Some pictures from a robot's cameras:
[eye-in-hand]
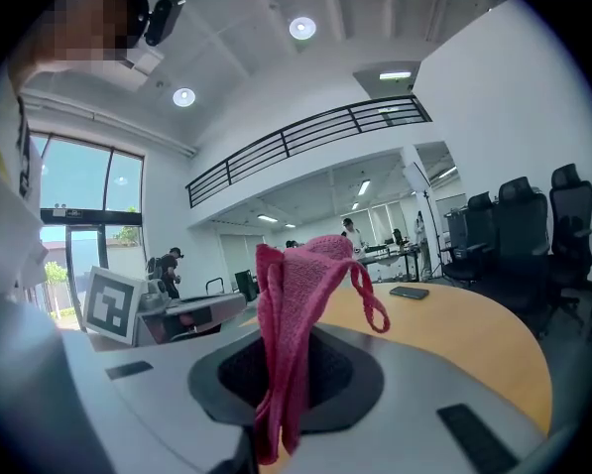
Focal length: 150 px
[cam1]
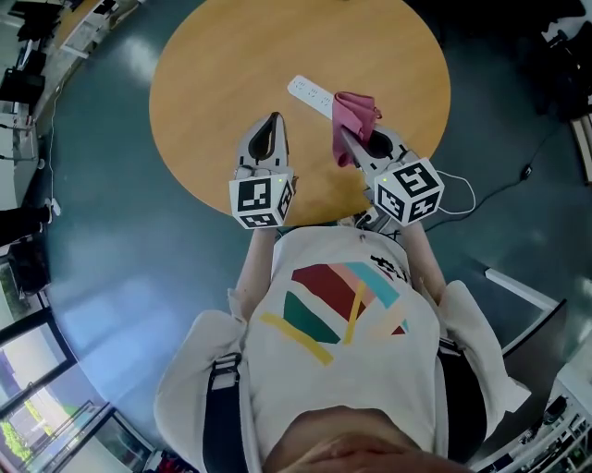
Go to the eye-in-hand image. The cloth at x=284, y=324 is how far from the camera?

The scene depth at the cloth at x=284, y=324 is 8 cm.

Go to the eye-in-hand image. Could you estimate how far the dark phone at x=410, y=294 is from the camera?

The estimated depth of the dark phone at x=410, y=294 from the camera is 51 cm.

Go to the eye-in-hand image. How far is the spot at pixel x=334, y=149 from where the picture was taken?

The depth of the spot at pixel x=334, y=149 is 256 cm.

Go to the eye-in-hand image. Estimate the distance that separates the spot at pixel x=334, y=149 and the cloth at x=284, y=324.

A straight line from the spot at pixel x=334, y=149 to the cloth at x=284, y=324 would be 308 cm long.

